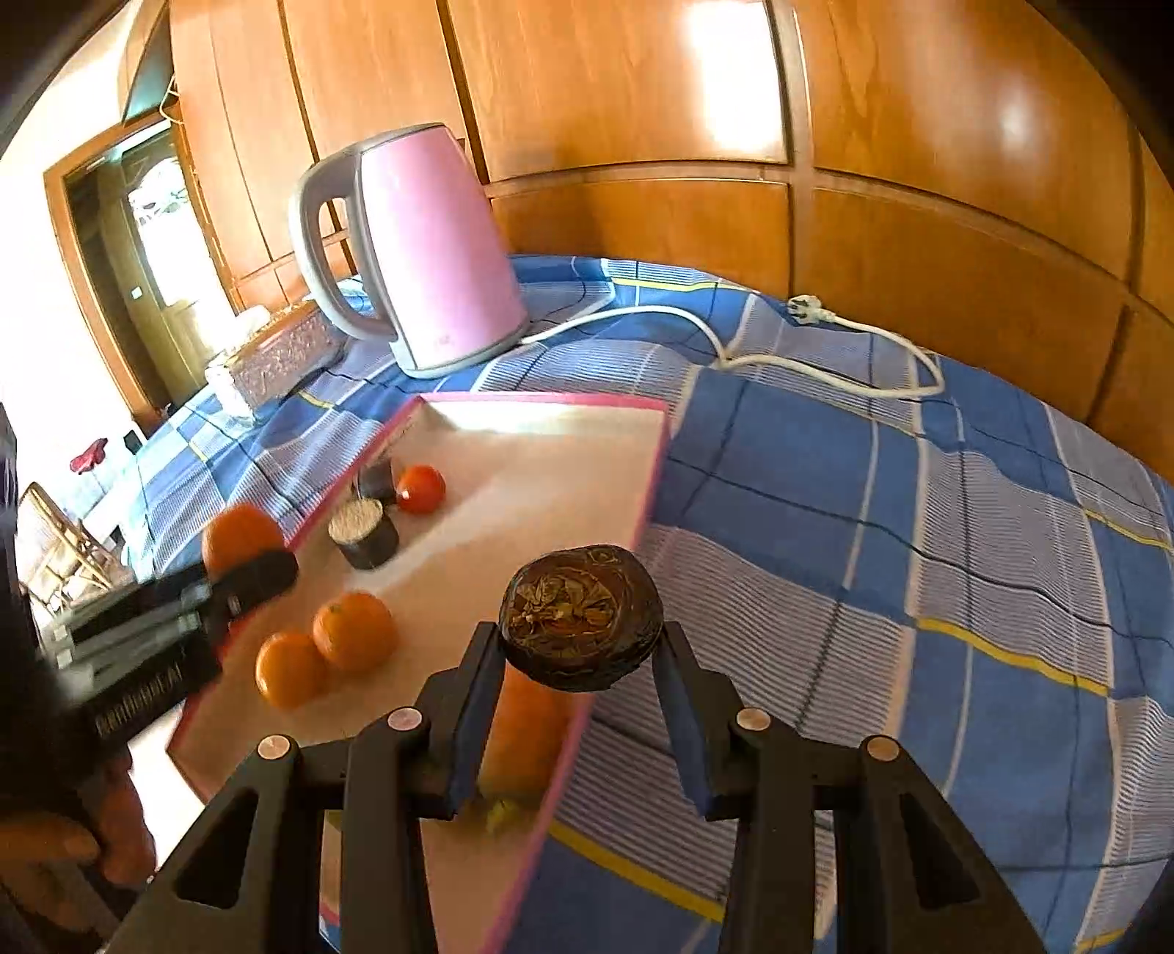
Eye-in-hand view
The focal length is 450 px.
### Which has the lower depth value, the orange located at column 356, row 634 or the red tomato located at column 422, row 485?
The orange is nearer the lens.

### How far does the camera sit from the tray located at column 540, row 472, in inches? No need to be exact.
Looks like 11 in.

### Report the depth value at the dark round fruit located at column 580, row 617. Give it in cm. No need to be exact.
About 11 cm.

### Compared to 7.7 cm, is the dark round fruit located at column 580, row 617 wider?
no

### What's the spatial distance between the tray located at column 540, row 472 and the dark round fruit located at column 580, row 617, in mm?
My estimate is 174 mm.

